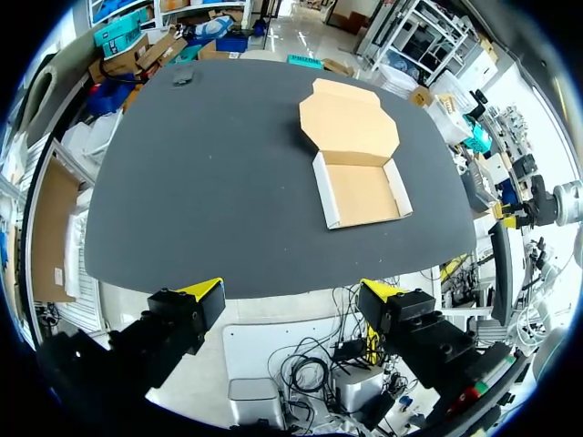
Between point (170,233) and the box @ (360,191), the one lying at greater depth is the box @ (360,191).
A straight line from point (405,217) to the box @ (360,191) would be 14 cm long.
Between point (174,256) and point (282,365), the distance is 88 cm.
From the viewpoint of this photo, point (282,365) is 76 cm away.
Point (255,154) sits 36 cm from the camera.
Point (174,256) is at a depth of 27 cm.
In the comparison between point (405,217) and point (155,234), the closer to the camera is point (155,234).
